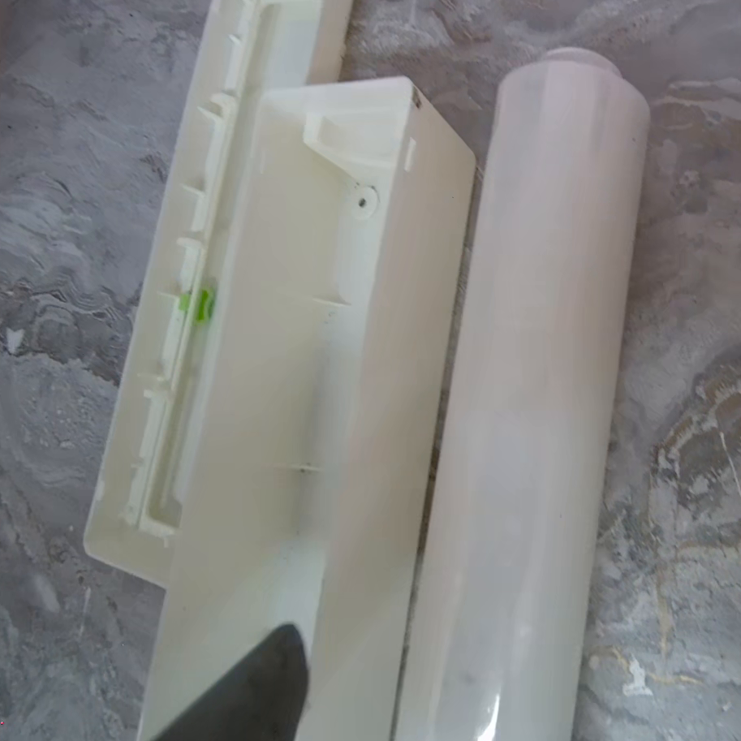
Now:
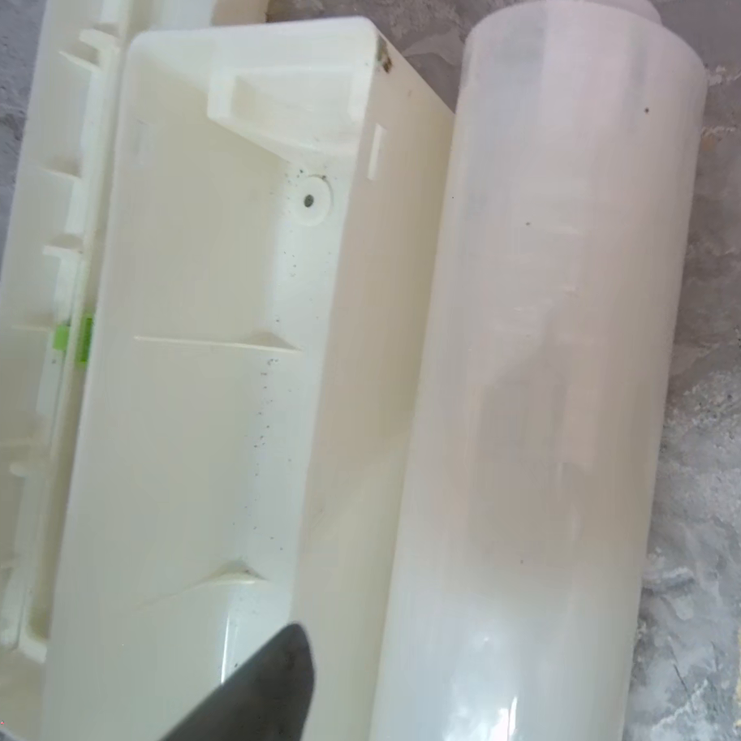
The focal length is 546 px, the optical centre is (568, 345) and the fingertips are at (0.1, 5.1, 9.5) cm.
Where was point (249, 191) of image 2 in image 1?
[325, 196]
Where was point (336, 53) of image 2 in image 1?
[387, 100]
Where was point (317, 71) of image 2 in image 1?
[374, 112]
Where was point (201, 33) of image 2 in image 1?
[302, 89]
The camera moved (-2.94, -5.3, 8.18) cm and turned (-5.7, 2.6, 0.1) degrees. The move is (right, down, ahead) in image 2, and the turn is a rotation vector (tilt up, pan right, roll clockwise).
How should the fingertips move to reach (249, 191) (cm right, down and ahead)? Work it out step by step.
In image 1: (325, 196)
Lens distortion: small, but non-square pixels can throw off triangulation
Depth by eye ≈ 21.4 cm
Right of the camera ≈ -12.5 cm
Down from the camera ≈ -5.6 cm
Offset = (right, down, depth) - fingertips = (-12.5, -5.6, 21.4) - (0.1, 5.1, 9.5) = (-12.6, -10.7, 11.9) cm
Between the fingers? no
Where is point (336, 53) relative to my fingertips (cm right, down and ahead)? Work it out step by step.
In image 1: (387, 100)
Lens distortion: small, but non-square pixels can throw off triangulation
Depth by eye ≈ 14.3 cm
Right of the camera ≈ -6.1 cm
Down from the camera ≈ -7.1 cm
Offset = (right, down, depth) - fingertips = (-6.1, -7.1, 14.3) - (0.1, 5.1, 9.5) = (-6.2, -12.2, 4.8) cm
Between the fingers? no
